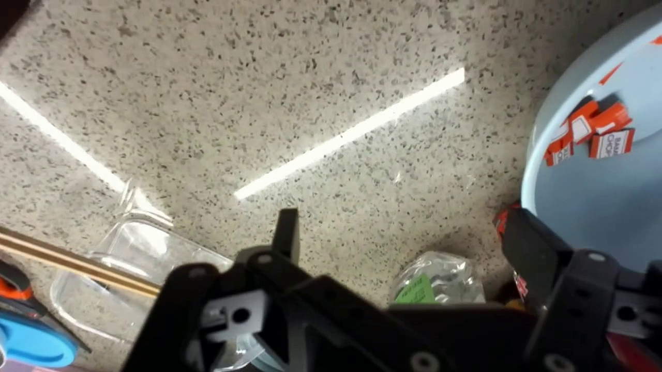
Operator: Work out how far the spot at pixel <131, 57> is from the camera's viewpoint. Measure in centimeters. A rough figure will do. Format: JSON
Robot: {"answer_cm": 26}
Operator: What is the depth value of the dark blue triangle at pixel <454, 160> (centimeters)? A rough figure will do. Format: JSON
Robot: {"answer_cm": null}
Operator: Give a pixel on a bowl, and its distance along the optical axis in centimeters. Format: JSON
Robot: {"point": [589, 196], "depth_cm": 28}
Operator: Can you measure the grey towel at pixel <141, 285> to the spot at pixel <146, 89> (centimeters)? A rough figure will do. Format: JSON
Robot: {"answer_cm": null}
